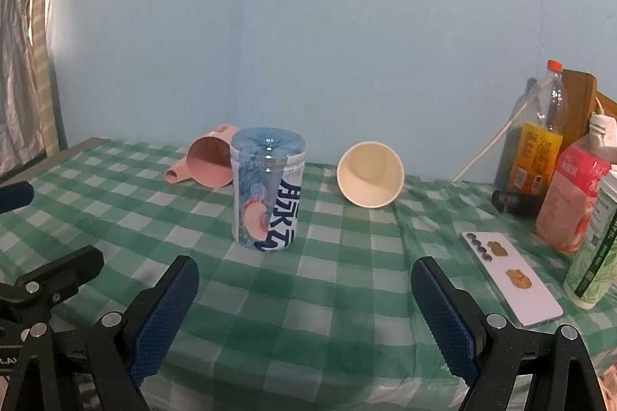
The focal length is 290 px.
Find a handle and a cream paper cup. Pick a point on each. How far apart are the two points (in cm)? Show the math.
Handle: at (207, 162), depth ≈ 40.0 cm
Cream paper cup: at (370, 175), depth ≈ 38.6 cm
Gap in the image plane ≈ 22.8 cm
Depth gap = 40.0 − 38.6 = 1.4 cm
Straight-line distance = √(gap in the image plane² + depth gap²) = √(22.8² + 1.4²) = 22.8 cm
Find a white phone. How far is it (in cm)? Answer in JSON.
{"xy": [511, 282], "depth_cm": 23.8}
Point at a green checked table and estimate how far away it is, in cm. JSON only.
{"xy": [342, 301], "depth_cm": 22.4}
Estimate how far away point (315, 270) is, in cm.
25.8
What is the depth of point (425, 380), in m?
0.151
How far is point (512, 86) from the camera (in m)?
0.421
